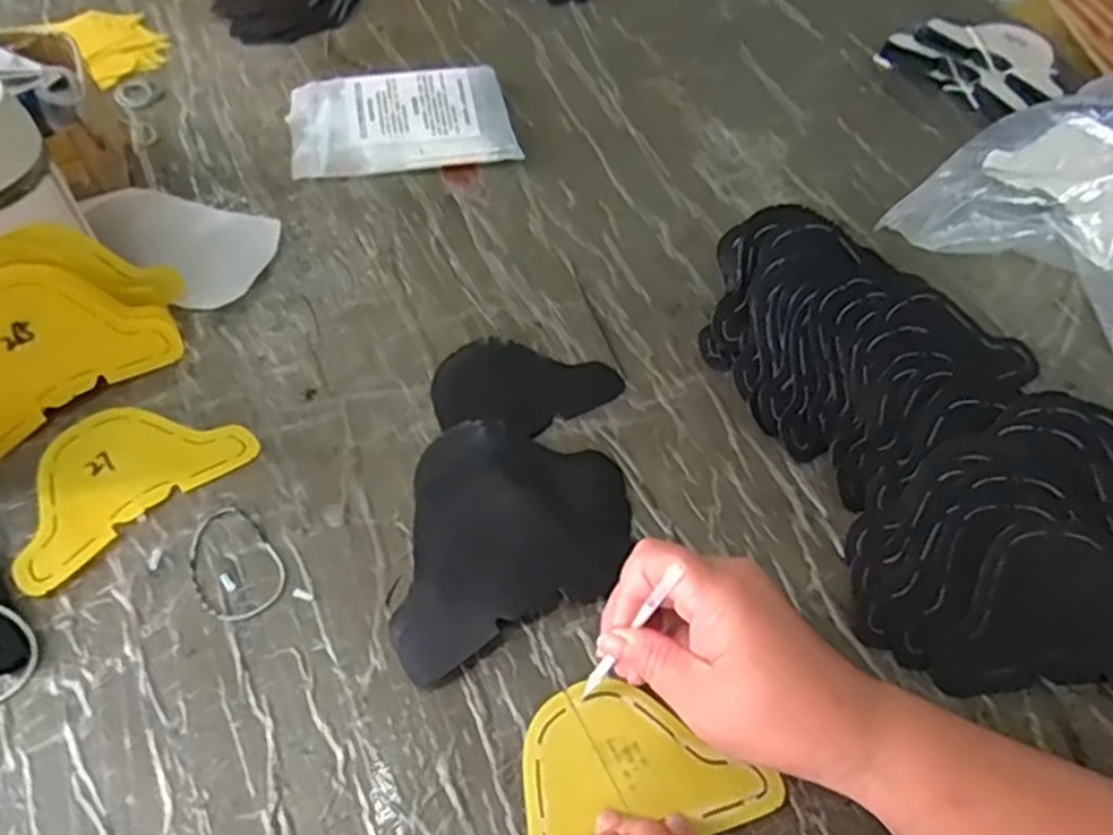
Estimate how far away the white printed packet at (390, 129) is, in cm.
63.3
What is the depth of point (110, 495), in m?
0.454
